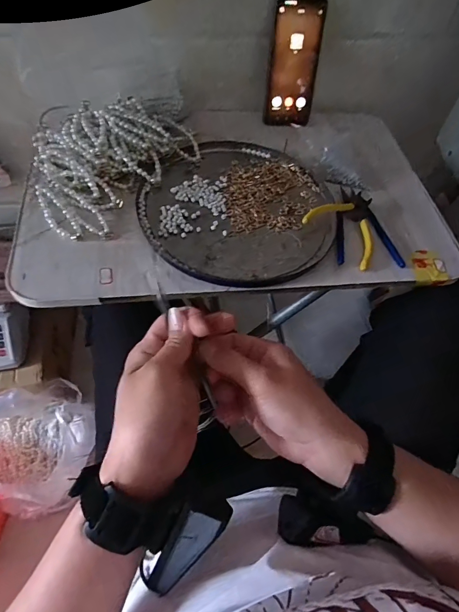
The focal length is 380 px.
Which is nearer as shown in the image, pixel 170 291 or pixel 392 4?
pixel 170 291

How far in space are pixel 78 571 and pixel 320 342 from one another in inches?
32.70

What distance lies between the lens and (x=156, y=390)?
0.241 meters

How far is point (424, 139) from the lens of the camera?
73.8 centimetres

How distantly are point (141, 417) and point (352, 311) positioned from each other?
32.76 inches

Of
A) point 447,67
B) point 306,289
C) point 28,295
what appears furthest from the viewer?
point 447,67

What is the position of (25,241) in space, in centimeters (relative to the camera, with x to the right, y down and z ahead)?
(-24.5, -7.7, 45.2)

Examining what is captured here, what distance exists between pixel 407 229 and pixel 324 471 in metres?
0.398

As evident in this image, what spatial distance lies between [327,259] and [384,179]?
0.235 m

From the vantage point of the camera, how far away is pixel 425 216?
1.848 ft

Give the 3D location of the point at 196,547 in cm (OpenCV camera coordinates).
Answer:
(-2.2, 15.7, 23.8)

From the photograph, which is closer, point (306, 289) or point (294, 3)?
point (306, 289)

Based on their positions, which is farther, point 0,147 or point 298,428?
point 0,147

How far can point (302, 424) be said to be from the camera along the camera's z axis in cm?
25.3

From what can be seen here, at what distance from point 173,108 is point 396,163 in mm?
369

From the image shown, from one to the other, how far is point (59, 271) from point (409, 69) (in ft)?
2.335

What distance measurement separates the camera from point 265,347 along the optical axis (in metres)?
0.303

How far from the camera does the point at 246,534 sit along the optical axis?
28.5 cm

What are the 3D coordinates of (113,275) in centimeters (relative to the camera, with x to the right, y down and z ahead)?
(-13.7, -3.6, 44.1)

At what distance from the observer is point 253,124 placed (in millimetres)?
629

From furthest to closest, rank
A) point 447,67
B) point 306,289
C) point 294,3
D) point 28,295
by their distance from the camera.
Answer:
point 447,67 > point 294,3 > point 306,289 > point 28,295

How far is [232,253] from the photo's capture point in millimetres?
476

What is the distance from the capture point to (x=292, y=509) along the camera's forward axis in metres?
0.281
